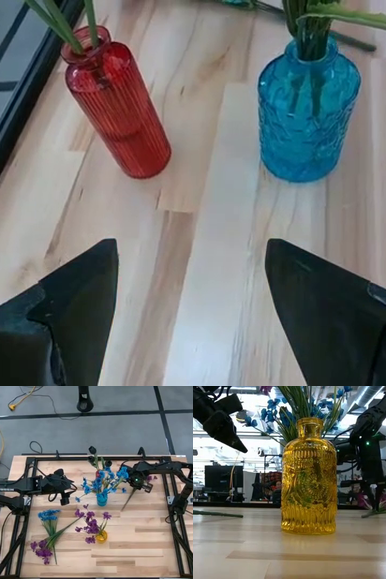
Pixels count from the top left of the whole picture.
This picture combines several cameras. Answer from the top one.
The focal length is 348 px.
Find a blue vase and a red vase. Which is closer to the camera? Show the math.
Blue vase: pixel (307, 101), depth ≈ 21.7 cm
Red vase: pixel (119, 108), depth ≈ 25.6 cm
Compare the depths: 21.7 < 25.6
Closer to the camera: blue vase
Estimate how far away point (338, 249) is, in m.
0.252
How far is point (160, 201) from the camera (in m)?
0.311
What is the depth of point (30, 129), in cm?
40.4
